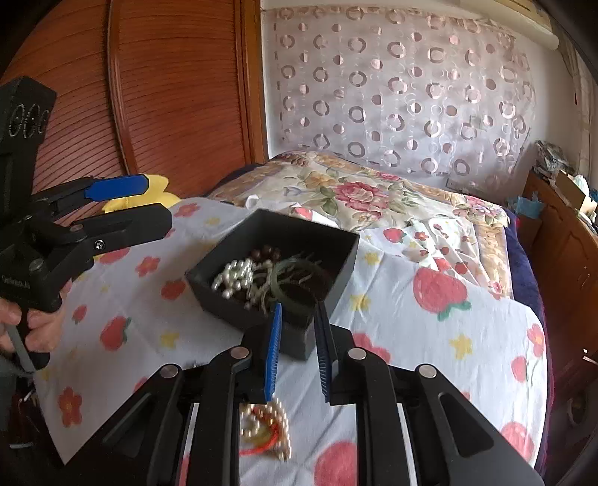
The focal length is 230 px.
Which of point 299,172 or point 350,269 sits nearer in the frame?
point 350,269

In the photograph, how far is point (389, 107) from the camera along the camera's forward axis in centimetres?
146.0

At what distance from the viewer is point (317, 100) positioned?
1690mm

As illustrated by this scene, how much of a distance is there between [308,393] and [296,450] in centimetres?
5.1

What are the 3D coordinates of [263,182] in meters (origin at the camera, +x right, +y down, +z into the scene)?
(-0.159, -0.320, 1.014)

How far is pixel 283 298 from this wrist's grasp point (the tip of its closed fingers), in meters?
0.076

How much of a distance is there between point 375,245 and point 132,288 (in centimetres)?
66.0

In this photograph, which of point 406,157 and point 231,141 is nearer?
point 231,141

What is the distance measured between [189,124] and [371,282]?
100.0 cm

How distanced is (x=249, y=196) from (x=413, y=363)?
31.69 inches

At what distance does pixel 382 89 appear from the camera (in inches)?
54.59

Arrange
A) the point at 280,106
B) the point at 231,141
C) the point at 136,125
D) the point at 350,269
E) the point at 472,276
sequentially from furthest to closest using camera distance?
1. the point at 280,106
2. the point at 231,141
3. the point at 136,125
4. the point at 472,276
5. the point at 350,269

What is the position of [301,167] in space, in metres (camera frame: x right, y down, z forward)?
(0.017, -0.444, 1.151)

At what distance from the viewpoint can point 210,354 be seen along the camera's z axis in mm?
190

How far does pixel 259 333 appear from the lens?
9.2cm

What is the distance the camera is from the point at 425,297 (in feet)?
0.759

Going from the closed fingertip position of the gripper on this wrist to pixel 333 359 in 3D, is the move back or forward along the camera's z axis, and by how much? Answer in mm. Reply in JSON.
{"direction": "back", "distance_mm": 56}

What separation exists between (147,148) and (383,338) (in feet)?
3.141

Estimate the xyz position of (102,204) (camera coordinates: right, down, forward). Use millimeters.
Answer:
(-726, -178, 613)

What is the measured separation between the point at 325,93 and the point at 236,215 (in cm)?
182.3

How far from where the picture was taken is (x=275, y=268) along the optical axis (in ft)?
0.753

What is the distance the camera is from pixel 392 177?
114.9 centimetres

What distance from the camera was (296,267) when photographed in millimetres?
250

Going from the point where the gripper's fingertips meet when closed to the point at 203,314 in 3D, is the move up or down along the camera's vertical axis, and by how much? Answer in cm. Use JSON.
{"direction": "down", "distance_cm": 3.1}

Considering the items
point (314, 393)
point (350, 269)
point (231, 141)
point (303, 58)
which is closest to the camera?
point (314, 393)

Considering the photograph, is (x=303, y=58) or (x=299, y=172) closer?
(x=299, y=172)

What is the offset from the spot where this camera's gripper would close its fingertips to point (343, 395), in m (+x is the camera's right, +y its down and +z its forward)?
(0.014, 0.011, -0.065)
